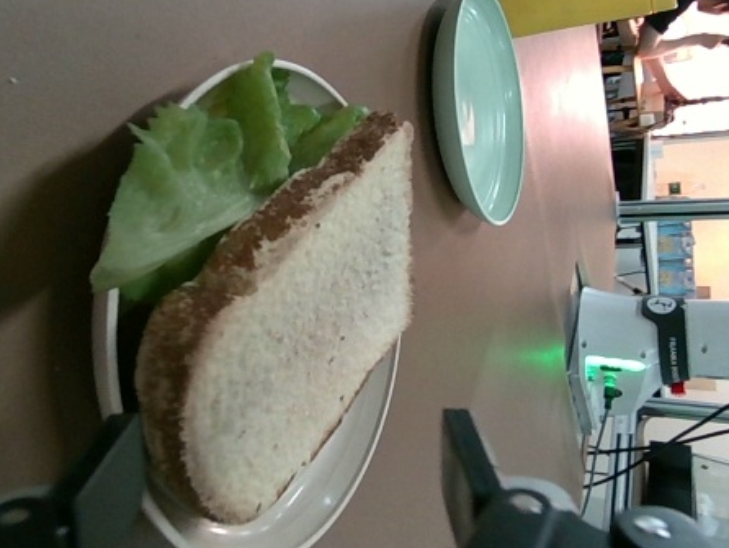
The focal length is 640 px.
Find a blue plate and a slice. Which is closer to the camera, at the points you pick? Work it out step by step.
Blue plate: at (478, 94), depth ≈ 56.6 cm
Slice: at (255, 359), depth ≈ 20.1 cm
Depths: 20.1 < 56.6
Closer: slice
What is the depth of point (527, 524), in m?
0.104
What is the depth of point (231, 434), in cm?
19.7
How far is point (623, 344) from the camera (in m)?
0.892
